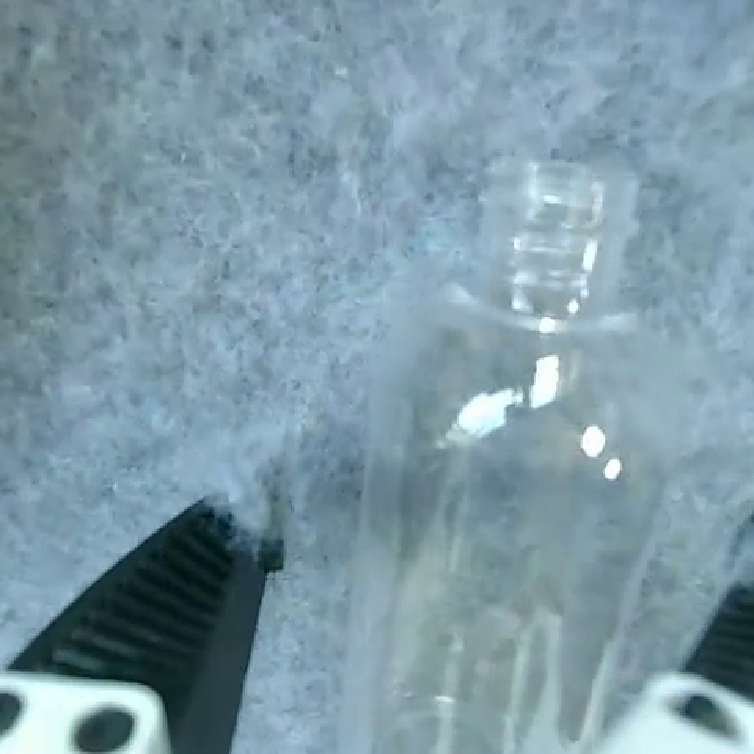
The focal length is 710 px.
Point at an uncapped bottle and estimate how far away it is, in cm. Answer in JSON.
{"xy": [538, 393], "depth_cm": 11.4}
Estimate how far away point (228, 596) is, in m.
0.103
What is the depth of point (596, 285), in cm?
11.2
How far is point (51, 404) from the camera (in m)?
0.127
